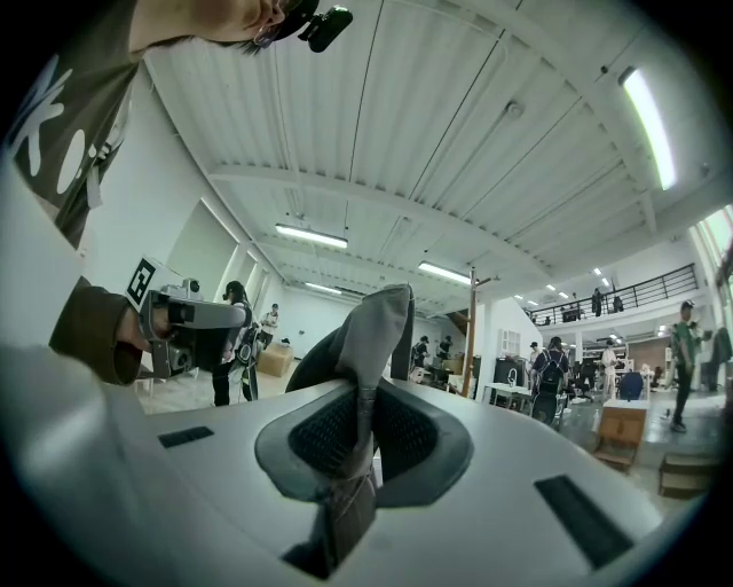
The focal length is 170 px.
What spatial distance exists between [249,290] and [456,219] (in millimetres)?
4925

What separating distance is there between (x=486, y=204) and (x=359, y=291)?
4.098 m

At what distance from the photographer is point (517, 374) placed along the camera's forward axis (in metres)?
2.554

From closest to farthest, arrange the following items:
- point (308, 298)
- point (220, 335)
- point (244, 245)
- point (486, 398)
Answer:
point (220, 335)
point (486, 398)
point (244, 245)
point (308, 298)

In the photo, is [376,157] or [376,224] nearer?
[376,157]

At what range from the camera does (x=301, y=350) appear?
488.9cm

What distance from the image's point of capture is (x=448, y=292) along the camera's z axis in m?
4.177

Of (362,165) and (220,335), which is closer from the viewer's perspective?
(220,335)

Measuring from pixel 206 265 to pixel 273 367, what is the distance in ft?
8.309

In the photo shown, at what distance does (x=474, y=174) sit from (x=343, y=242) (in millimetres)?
1952

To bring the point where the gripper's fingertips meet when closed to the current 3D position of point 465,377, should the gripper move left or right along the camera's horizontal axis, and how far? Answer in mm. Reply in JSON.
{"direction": "right", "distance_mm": 529}

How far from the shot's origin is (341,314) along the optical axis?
5.210m

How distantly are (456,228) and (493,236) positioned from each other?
665 millimetres

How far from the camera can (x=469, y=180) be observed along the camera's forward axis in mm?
1474

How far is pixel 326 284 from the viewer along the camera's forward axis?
5.134 meters

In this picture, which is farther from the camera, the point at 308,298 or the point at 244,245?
the point at 308,298

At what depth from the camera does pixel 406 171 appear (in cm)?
158.8

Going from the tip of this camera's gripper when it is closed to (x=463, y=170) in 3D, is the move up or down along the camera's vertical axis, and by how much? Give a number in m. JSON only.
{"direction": "up", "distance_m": 1.261}

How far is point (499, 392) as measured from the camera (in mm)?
2690

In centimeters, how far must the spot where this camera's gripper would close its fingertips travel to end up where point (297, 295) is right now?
548.2

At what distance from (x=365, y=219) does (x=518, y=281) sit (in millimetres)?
3310

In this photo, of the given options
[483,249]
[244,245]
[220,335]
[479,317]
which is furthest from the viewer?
[479,317]

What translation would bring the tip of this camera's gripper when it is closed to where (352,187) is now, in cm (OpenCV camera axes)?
(-17.2, -127.8, 174.8)

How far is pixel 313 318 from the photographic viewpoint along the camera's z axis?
5.084m

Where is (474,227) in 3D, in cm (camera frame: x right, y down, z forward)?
(146.3, -86.9, 205.8)

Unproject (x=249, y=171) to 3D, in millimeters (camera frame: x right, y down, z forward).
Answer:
(-1521, -1543, 1699)

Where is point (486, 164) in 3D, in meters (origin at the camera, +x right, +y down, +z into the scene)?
(1.137, -1.214, 1.237)
